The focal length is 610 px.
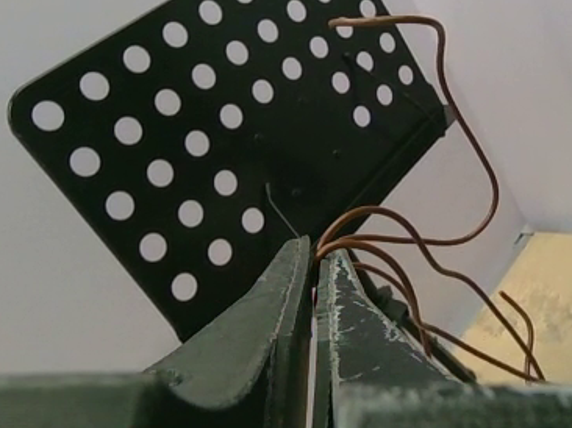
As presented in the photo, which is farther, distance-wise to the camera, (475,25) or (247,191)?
(475,25)

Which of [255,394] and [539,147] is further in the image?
[539,147]

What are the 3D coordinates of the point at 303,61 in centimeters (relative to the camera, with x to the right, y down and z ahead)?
(1.8, -15.1, 59.6)

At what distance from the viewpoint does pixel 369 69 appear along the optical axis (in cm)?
64.3

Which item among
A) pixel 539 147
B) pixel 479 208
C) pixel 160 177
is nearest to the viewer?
pixel 160 177

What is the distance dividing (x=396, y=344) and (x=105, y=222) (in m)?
0.427

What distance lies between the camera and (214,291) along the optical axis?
1.746 ft

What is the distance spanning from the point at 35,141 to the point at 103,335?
35.1 centimetres

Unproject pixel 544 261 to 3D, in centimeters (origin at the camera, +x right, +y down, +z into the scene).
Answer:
(45.8, 8.5, 105.0)

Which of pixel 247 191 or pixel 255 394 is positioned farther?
pixel 247 191

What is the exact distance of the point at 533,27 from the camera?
2.863 feet

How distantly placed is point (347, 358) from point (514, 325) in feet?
3.204

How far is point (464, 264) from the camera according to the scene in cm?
107.9

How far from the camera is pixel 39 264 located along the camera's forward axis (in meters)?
0.710

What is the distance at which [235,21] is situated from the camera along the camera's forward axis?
0.556 m

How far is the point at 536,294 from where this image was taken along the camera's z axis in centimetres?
99.8

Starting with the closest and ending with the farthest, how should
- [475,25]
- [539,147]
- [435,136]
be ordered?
[435,136] < [475,25] < [539,147]

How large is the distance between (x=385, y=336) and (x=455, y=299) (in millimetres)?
1026

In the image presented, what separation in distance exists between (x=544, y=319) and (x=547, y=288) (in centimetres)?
7.0

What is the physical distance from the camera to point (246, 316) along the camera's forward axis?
0.327ft

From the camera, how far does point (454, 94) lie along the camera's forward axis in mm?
1091

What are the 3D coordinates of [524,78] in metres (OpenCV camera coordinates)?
(0.390, -0.220, 0.949)

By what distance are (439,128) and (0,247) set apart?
1.631 feet
